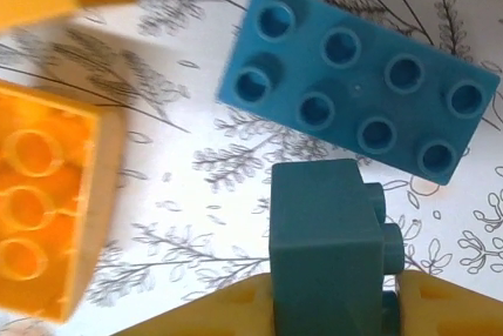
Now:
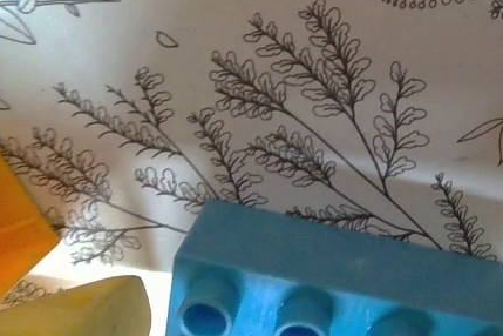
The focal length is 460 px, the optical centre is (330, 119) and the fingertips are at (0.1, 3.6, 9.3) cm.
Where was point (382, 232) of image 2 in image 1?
[393, 25]
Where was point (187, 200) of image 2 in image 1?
out of view
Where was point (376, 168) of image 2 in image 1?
out of view
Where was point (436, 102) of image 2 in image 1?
out of view
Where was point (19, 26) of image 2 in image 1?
out of view
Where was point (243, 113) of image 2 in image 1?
out of view
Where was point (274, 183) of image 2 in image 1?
out of view
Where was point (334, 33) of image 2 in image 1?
out of view
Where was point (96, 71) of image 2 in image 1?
out of view
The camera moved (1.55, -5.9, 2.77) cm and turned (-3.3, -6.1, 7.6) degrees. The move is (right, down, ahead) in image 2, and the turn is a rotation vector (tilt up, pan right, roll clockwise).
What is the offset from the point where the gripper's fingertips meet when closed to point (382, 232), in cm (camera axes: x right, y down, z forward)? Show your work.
Match in image 1: (393, 25)
Lens distortion: small
Corrected for the turn = (393, 25) rotated by (3.3, 6.1, -7.6) degrees = (430, -16)
Shift in y = -16 − 232 = -248 px
Pixels from centre = -16 − 119 = -135 px
Depth = (focal length × move down − pixels from centre × move ahead) ÷ shift = (460 × (-5.9) − (-135) × 2.77) ÷ (-248) = (-2714 − (-373.95)) ÷ (-248) = -2340.05 ÷ (-248) = 9.4 cm
Right of the camera = (x − centre x) × depth ÷ focal length = (382 − 330) × 9.4 ÷ 460 = 1.1 cm
Down from the camera = (y − centre y) × depth ÷ focal length = (232 − 119) × 9.4 ÷ 460 = 2.3 cm
Offset = (right, down, depth) − fingertips = (1.1, 2.3, 9.4) − (0.1, 3.6, 9.3) = (1.0, -1.3, 0.1) cm
Between the fingers? maybe
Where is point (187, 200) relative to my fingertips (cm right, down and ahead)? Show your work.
Match in image 1: out of view, so can't triangulate
Depth ≈ 9.4 cm
Right of the camera = (x − centre x) × depth ÷ focal length = (187 − 330) × 9.4 ÷ 460 = -2.9 cm
Down from the camera = (y − centre y) × depth ÷ focal length = (200 − 119) × 9.4 ÷ 460 = 1.7 cm
Offset = (right, down, depth) − fingertips = (-2.9, 1.7, 9.4) − (0.1, 3.6, 9.3) = (-3.0, -1.9, 0.1) cm
Between the fingers? maybe
